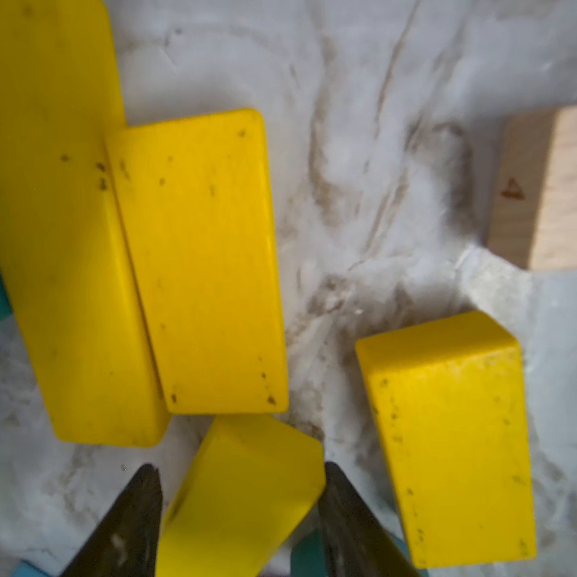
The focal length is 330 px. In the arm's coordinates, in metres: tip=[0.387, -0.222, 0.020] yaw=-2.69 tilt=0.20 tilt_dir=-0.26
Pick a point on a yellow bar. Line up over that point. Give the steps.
Yellow bar: pixel (443, 368)
Going straight down, the gripper lands at: (244, 460)
Error right in the image ≈ 0.042 m
Error up in the image ≈ 0.043 m
Image right, in the arm's axes = (cos(yaw), sin(yaw)) = (cos(-2.69), sin(-2.69)) = (-0.900, -0.436)
Image up, in the arm's axes = (-sin(yaw), cos(yaw)) = (0.436, -0.900)
Move = error right · image right + error up · image up = 0.042 · (-0.900, -0.436) + 0.043 · (0.436, -0.900) = (-0.019, -0.057) m
New position = tip + move = (0.387, -0.222) + (-0.019, -0.057) = (0.368, -0.279) m
Distance to move = √((-0.019)² + (-0.057)²) = 0.060 m
Lined up already (within 0.02 m)? 0.060 ≥ 0.02, so no
